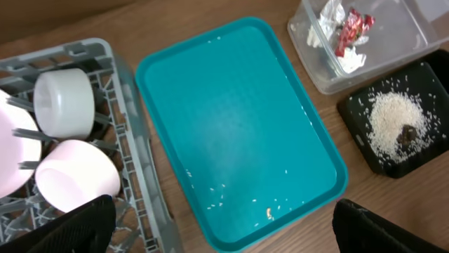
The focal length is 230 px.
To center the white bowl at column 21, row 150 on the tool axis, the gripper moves 0.342 m left and 0.129 m down.
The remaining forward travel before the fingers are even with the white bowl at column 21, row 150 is 0.251 m.
